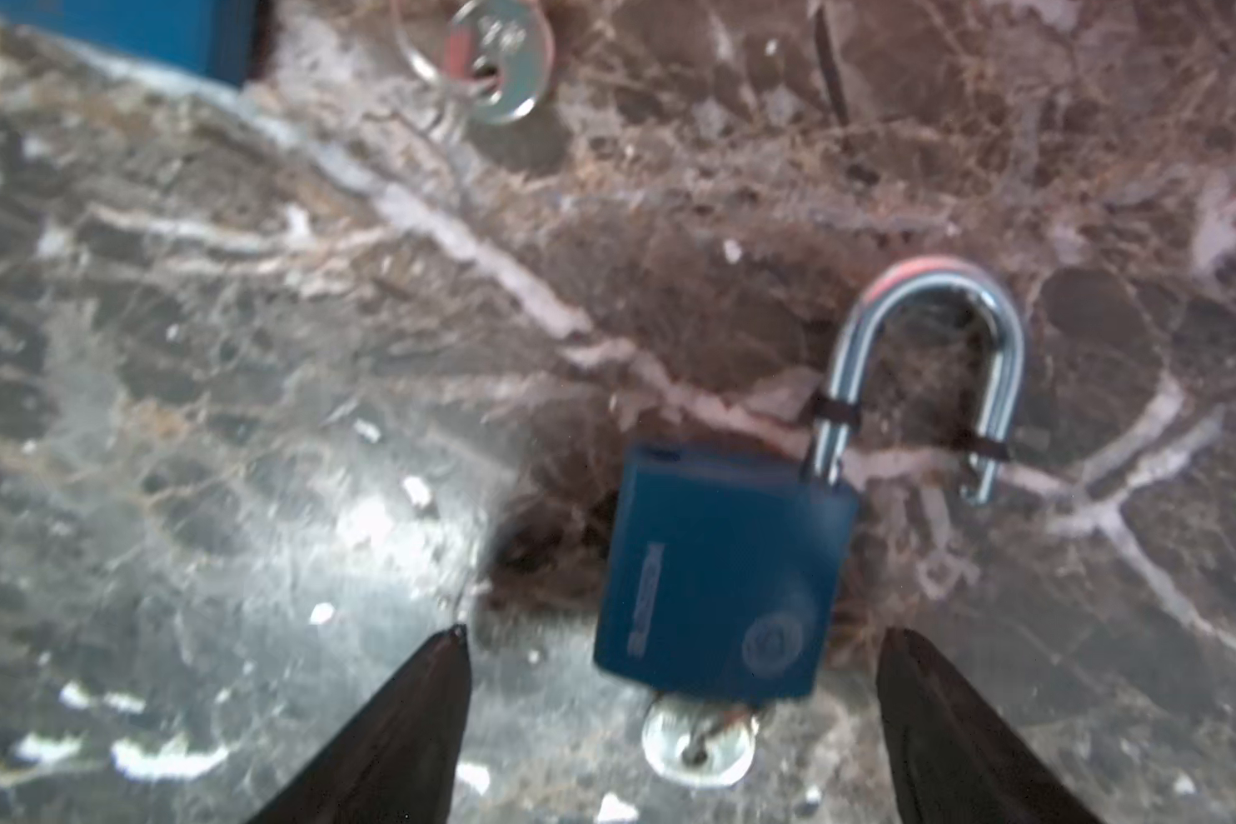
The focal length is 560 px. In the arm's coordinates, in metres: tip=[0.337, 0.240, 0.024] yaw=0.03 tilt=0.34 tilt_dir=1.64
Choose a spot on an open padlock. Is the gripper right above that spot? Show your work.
Open padlock: pixel (717, 577)
Where the gripper would land: (664, 663)
Gap right in the picture: about 0.009 m
Gap up in the picture: about 0.018 m
Picture right, in the arm's axes = (cos(yaw), sin(yaw)) = (cos(0.03), sin(0.03)) = (1.000, 0.030)
Picture up, in the arm's axes = (-sin(yaw), cos(yaw)) = (-0.030, 1.000)
Move = gap right * picture right + gap up * picture up = 0.009 * (1.000, 0.030) + 0.018 * (-0.030, 1.000) = (0.008, 0.018) m
Goal = tip + move = (0.337, 0.240) + (0.008, 0.018) = (0.345, 0.258) m
Length of the move = sqrt(0.008^2 + 0.018^2) = 0.01970 m
Lined up (within 0.02 m)? 0.01970 < 0.02, so yes
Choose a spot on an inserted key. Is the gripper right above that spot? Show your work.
Inserted key: pixel (699, 751)
Where the gripper would land: (664, 663)
Gap right in the picture: about 0.006 m
Gap up in the picture: about -0.024 m
Picture right, in the arm's axes = (cos(yaw), sin(yaw)) = (cos(0.03), sin(0.03)) = (1.000, 0.030)
Picture up, in the arm's axes = (-sin(yaw), cos(yaw)) = (-0.030, 1.000)
Move = gap right * picture right + gap up * picture up = 0.006 * (1.000, 0.030) + (-0.024) * (-0.030, 1.000) = (0.007, -0.024) m
Goal = tip + move = (0.337, 0.240) + (0.007, -0.024) = (0.344, 0.216) m
Length of the move = sqrt(0.007^2 + (-0.024)^2) = 0.025 m
Lined up (within 0.02 m)? 0.025 >= 0.02, so no
